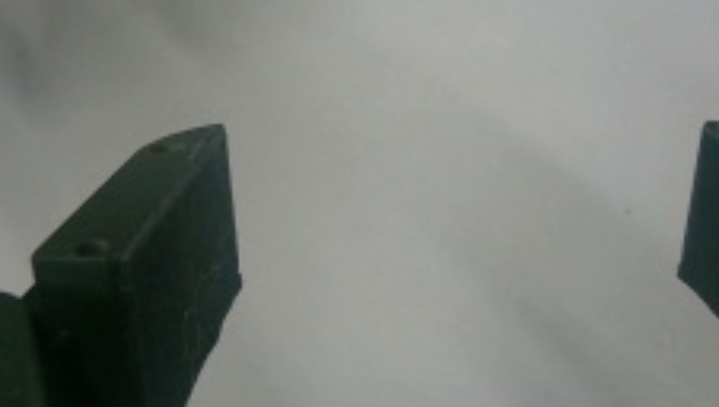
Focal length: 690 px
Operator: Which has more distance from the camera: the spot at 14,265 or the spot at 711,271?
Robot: spot at 14,265
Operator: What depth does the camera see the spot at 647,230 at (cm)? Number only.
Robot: 16
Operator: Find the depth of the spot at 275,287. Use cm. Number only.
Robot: 19
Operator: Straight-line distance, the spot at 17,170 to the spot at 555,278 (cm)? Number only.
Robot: 18
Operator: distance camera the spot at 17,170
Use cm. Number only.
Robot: 24
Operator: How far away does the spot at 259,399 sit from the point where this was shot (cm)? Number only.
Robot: 18
